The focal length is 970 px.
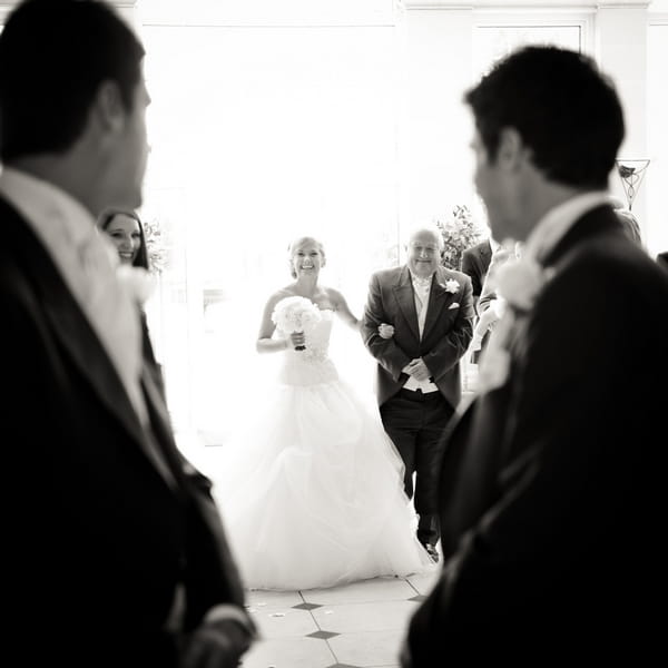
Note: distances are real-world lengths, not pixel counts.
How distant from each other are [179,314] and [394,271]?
17.4 ft

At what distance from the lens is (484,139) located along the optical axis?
61.1 inches

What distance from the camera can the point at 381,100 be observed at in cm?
1163

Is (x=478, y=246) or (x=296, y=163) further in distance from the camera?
(x=296, y=163)

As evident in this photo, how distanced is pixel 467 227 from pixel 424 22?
2.72 m

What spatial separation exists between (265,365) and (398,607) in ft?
6.84

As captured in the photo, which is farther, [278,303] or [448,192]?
[448,192]

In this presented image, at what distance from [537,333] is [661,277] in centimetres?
21

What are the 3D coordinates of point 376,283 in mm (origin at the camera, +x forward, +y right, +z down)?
(6332, 280, -331)

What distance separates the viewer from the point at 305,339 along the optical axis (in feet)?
19.8

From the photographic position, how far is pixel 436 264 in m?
6.31

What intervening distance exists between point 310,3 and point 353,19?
610mm

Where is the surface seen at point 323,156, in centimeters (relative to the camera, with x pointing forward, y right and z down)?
(1166, -13, -214)

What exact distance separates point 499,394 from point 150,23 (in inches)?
415

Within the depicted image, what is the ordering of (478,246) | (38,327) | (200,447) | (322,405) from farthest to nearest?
(200,447)
(478,246)
(322,405)
(38,327)

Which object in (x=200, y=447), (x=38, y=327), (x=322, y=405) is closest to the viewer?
(x=38, y=327)

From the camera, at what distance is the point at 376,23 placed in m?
11.5

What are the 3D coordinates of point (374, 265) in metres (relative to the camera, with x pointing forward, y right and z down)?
(11.39, 0.48, -0.81)

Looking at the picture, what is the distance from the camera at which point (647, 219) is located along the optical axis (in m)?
11.0

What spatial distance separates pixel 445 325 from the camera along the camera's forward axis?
6.23 meters

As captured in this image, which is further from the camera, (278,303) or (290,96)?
(290,96)

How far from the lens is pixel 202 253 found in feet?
37.6

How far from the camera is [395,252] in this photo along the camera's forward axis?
11031 millimetres
